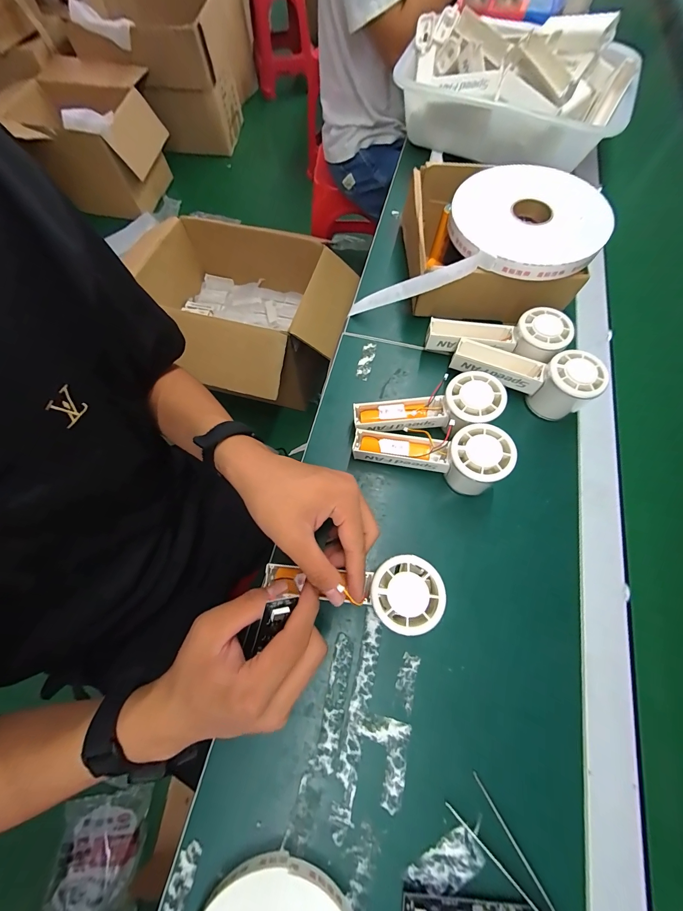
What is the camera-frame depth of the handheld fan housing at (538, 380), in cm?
35.6
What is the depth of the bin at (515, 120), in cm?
50.4
